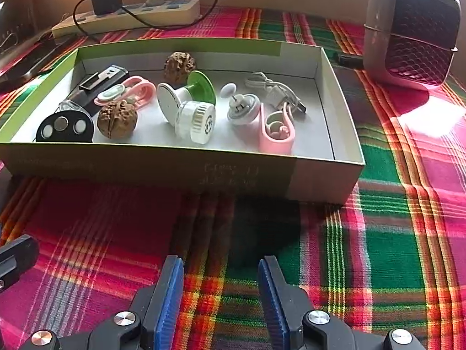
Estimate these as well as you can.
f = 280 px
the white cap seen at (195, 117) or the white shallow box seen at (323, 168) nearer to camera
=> white shallow box
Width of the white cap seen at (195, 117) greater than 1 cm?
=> yes
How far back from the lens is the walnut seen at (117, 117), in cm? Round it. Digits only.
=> 18
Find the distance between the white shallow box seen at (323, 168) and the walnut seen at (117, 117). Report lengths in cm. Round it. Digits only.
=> 13
